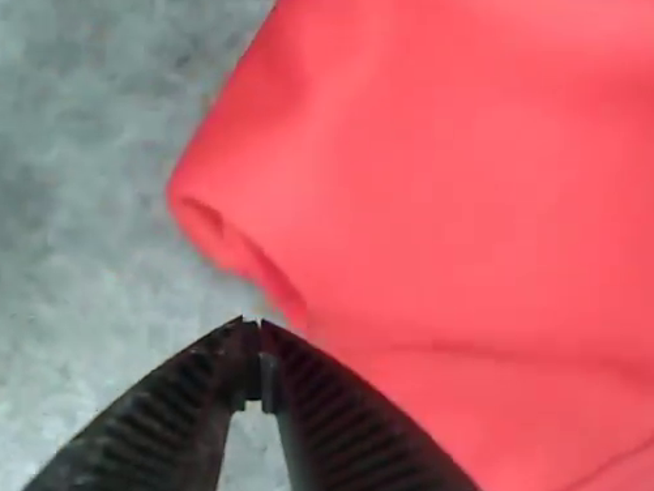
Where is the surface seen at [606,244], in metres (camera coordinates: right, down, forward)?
(0.075, 0.000, 0.165)

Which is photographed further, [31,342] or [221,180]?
[31,342]

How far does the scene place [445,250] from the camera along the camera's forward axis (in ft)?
0.528

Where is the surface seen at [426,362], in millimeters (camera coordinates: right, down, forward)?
(30, 35, 178)

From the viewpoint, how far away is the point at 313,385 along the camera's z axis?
112 millimetres

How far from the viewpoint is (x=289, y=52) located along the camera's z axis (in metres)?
0.132

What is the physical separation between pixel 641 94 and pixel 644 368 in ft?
0.258

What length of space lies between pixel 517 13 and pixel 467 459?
0.131 metres

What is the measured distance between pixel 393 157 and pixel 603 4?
0.188 feet

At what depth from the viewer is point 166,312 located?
0.173 metres

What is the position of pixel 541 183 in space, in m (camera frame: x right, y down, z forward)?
(0.056, -0.016, 0.158)

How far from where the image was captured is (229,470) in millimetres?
196

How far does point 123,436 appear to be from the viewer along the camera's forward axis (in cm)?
9.3

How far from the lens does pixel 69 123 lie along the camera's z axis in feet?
0.498

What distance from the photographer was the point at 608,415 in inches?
7.21

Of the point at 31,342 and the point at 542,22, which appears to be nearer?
the point at 542,22

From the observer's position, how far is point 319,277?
0.156m

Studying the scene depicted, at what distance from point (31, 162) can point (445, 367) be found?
0.130m

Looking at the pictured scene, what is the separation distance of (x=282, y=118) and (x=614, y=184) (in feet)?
0.294

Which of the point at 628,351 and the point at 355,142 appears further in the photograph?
the point at 628,351
